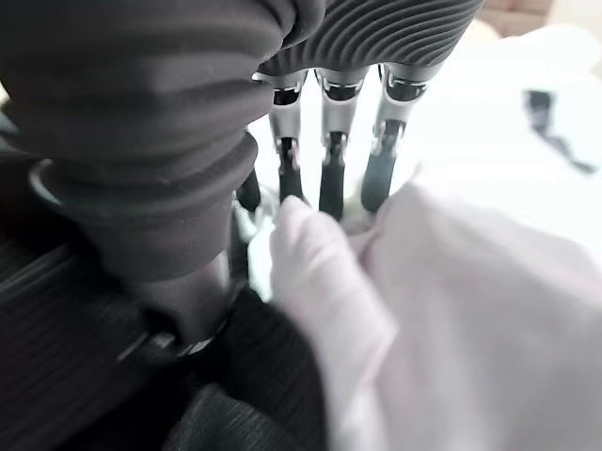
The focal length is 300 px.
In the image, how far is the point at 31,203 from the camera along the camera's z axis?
72 mm

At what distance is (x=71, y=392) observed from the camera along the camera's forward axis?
0.069m

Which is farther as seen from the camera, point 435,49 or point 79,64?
point 435,49

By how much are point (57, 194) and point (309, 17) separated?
62 mm

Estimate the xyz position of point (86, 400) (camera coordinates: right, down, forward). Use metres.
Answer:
(-0.048, 0.038, 0.070)

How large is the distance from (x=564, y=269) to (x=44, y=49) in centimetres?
16.9

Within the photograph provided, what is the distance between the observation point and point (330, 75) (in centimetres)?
11.4

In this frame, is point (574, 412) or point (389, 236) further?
point (389, 236)

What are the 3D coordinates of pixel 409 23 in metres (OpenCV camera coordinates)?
(0.033, -0.058, 0.080)

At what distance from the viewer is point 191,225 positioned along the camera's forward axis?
6.3cm

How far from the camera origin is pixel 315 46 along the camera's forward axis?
0.086m

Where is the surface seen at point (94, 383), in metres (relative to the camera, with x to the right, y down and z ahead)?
(-0.047, 0.035, 0.072)

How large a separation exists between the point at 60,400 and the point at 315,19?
10.3 cm

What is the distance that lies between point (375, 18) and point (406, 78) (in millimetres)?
36

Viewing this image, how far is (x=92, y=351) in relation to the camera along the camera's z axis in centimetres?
7.3

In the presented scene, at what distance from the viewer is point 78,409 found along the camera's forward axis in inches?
2.73

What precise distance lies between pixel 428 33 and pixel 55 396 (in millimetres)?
133

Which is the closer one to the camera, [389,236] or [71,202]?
[71,202]

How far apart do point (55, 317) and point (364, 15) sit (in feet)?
0.349

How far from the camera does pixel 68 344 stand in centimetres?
7.0

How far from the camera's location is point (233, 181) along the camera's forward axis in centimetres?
6.5

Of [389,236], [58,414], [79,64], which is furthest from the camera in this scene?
[389,236]

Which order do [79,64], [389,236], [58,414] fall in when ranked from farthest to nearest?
[389,236], [58,414], [79,64]
